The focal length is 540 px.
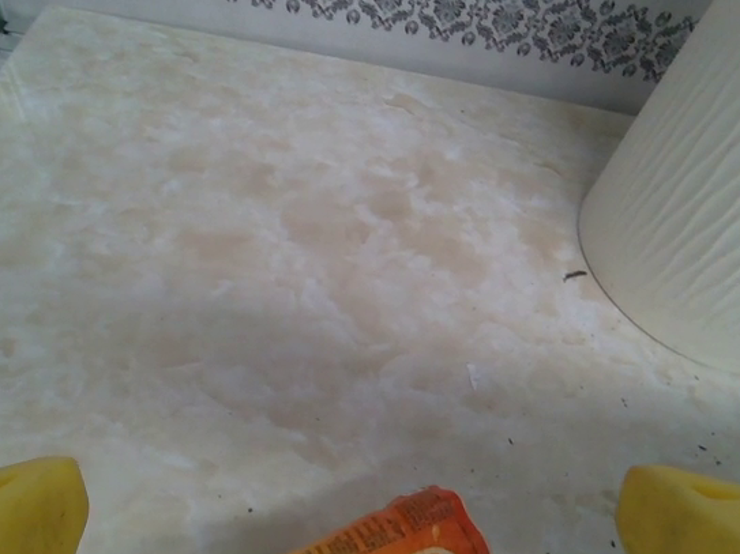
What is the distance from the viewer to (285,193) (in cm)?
43.8

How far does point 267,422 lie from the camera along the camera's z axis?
0.33 m

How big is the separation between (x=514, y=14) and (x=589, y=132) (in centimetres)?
14.4

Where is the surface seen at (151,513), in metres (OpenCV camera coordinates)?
(-0.119, 0.129, 0.282)

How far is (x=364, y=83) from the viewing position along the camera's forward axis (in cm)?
54.6

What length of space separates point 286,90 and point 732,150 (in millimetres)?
365

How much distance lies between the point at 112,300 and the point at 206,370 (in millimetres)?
83

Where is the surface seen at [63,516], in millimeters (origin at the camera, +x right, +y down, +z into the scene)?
(-51, 40, 85)

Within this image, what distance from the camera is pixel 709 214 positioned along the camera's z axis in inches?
13.63

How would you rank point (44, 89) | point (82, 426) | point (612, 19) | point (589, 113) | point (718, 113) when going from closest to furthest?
point (82, 426) → point (718, 113) → point (44, 89) → point (612, 19) → point (589, 113)

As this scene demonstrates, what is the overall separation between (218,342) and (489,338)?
193 millimetres

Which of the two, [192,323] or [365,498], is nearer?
[365,498]

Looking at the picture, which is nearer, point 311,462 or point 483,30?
point 311,462

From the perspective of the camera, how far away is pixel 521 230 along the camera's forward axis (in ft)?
1.54

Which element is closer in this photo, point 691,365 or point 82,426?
point 82,426

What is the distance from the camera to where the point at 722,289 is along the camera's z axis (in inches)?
14.31

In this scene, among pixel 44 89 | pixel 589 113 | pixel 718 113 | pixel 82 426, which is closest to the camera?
pixel 82 426

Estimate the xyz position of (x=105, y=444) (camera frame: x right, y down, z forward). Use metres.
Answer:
(-0.152, 0.096, 0.298)

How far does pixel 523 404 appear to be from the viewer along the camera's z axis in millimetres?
370

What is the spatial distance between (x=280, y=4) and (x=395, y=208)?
24.8 cm

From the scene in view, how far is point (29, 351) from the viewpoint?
0.32 m

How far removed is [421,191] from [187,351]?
243 mm

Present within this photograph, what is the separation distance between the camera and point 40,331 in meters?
0.33
